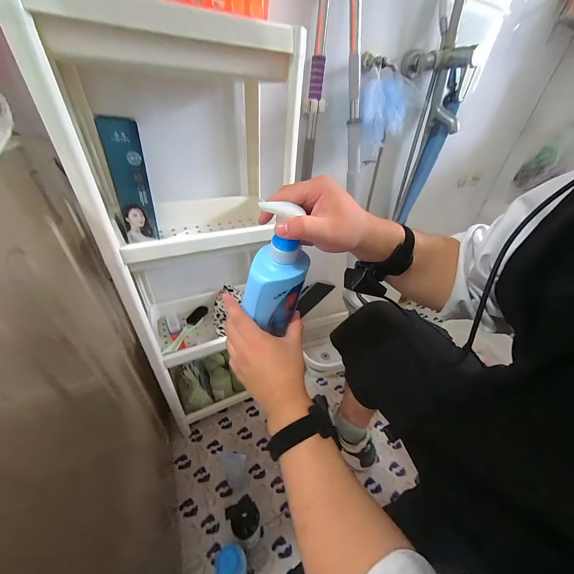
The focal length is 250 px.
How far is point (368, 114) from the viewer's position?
24.62 inches

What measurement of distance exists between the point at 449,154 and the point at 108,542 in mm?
1888

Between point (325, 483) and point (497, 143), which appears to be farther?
point (497, 143)

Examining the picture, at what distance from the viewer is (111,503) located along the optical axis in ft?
2.101

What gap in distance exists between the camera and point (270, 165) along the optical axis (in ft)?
2.387

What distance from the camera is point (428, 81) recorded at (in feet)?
2.310

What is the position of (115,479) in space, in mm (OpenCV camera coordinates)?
(-479, 538, 688)

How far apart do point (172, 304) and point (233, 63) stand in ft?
2.048

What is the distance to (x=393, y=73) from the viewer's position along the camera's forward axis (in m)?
0.652

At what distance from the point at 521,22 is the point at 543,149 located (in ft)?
1.478

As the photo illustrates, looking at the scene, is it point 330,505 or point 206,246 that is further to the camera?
point 206,246

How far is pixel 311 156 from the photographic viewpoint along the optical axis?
2.150 feet

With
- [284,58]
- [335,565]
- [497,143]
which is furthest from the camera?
[497,143]

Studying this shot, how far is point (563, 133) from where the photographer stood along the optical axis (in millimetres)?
933

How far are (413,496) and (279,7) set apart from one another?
111.8 cm

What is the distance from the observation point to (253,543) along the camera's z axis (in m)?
0.623

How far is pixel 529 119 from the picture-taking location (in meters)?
1.050

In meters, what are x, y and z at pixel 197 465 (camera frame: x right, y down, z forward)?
(-0.276, 0.547, 0.756)

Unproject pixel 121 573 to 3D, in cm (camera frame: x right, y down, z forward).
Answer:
(-36.8, 63.4, 54.6)

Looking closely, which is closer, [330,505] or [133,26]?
[330,505]

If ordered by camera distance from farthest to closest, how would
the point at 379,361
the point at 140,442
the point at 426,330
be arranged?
1. the point at 140,442
2. the point at 379,361
3. the point at 426,330

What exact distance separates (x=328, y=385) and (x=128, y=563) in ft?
2.382

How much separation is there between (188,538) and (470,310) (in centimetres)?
84.4
